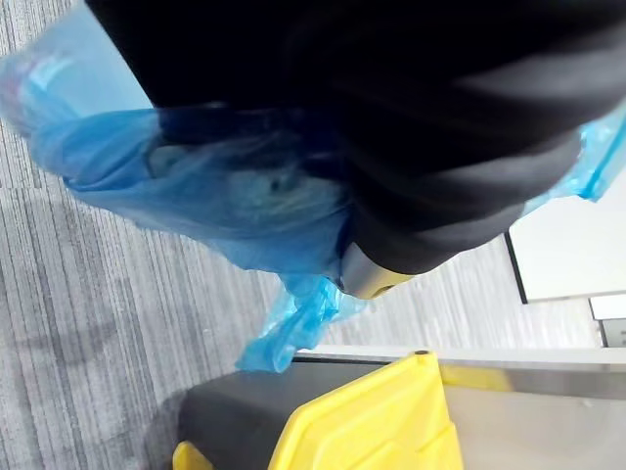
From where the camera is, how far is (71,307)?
0.495 metres

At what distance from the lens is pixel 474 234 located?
0.260 ft

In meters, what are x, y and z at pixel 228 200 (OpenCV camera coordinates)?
(-0.037, -0.018, 0.119)

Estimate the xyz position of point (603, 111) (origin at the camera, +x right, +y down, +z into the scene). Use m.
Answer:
(0.052, -0.025, 0.054)

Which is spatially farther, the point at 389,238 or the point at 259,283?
the point at 259,283

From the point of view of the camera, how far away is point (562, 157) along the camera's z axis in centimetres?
6.2

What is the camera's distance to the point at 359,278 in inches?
4.32

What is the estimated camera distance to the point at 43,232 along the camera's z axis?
485 millimetres

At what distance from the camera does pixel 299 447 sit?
0.908 ft

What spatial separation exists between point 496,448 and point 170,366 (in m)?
0.564

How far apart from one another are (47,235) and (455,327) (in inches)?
55.03

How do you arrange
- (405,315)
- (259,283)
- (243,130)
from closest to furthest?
(243,130) < (259,283) < (405,315)

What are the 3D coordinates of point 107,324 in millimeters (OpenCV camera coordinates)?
(-375, 140, 524)

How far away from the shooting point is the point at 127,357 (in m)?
0.535

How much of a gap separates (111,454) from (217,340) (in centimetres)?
24.5

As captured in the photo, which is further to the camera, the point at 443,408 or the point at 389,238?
the point at 443,408

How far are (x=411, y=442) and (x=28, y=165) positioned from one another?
0.705m

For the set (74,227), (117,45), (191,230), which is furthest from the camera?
(74,227)

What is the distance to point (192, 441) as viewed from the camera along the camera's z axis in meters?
0.544

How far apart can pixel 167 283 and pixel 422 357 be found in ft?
1.617

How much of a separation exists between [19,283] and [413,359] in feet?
2.010

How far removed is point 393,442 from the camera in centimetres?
33.4

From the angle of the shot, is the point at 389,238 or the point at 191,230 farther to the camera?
the point at 191,230
